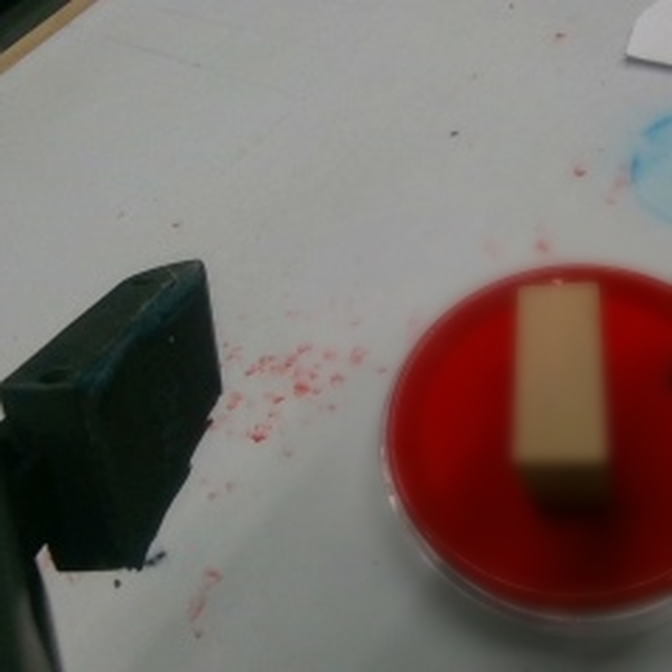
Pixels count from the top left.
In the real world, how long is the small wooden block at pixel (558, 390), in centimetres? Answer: 4.2
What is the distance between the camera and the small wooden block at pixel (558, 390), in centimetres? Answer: 10.3
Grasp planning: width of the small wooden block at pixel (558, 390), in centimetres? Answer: 1.4
